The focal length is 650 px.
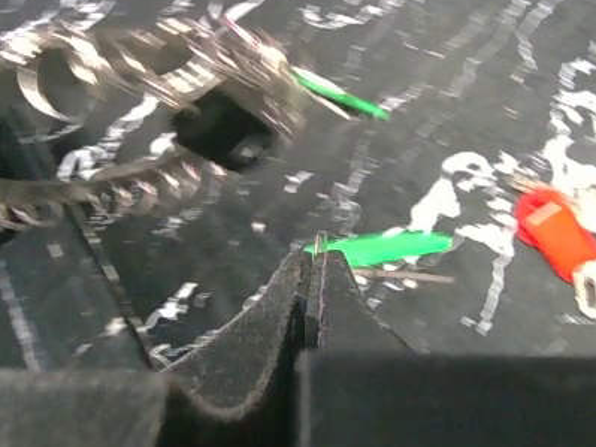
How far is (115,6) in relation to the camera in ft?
1.584

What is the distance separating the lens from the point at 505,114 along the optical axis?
0.326 m

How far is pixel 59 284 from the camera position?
0.443 m

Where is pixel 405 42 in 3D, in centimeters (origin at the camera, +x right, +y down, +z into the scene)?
(6.2, -10.4, 36.3)

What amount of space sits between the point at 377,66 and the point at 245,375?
31.5 centimetres

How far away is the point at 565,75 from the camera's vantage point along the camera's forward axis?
316 mm

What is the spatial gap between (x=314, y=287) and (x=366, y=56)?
0.282m

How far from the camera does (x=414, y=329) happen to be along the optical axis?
0.323m

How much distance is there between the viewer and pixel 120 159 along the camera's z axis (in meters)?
0.442

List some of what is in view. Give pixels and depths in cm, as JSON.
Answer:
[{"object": "red key", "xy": [550, 236], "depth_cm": 29.4}]

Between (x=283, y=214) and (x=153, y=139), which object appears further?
(x=153, y=139)

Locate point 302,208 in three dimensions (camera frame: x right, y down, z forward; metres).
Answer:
(0.003, -0.009, 0.369)

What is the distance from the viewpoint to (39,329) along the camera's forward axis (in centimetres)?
44.0

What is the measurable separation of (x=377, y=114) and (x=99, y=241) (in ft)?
0.663

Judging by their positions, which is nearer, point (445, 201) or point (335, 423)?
point (335, 423)

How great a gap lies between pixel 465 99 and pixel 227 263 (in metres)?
0.164

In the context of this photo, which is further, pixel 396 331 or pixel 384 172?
pixel 384 172

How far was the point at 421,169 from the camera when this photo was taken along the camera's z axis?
1.117ft
